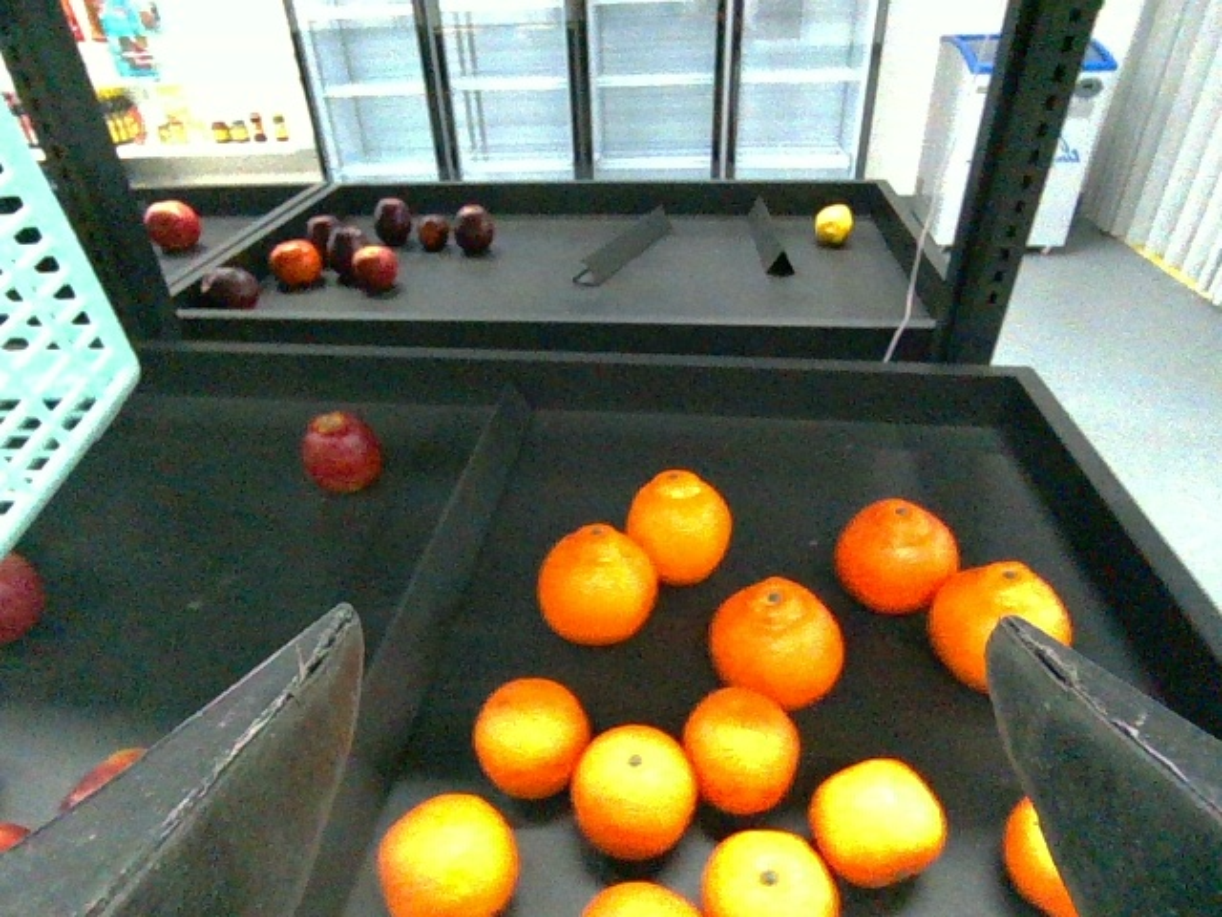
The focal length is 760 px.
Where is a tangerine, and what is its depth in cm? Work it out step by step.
Location: (774, 640)
Edge pixels: (714, 612), (842, 668)
Apparent size = √((842 − 714)² + (668 − 612)²) = 140 px
Physical size ≈ 10.0 cm
Depth = focal length × physical size ÷ apparent size = 760 × 10.0 ÷ 140 = 54.3 cm
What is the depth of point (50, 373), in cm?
36.6
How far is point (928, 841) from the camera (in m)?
0.428
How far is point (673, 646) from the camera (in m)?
0.619
